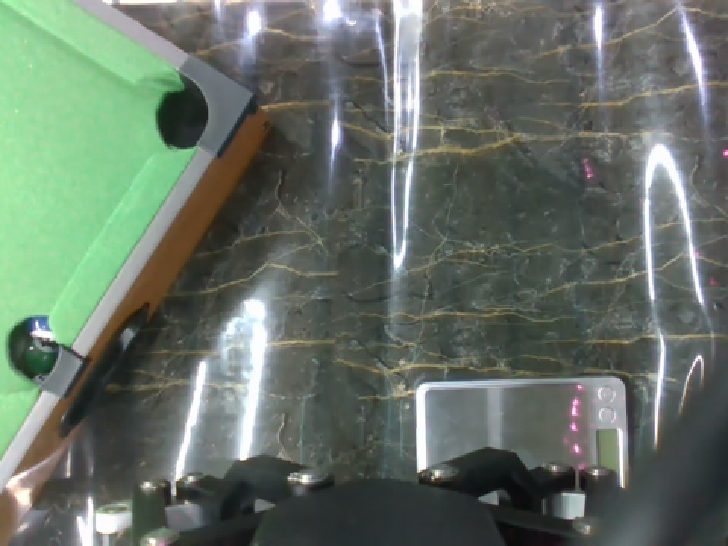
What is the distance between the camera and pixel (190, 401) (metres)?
0.421 metres
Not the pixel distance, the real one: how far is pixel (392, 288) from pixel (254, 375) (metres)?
0.099 metres
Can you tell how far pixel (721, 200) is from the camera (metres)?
0.410 metres
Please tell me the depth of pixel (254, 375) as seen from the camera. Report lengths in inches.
16.5 inches
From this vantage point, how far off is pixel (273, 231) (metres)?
0.420 metres
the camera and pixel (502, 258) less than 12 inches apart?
no
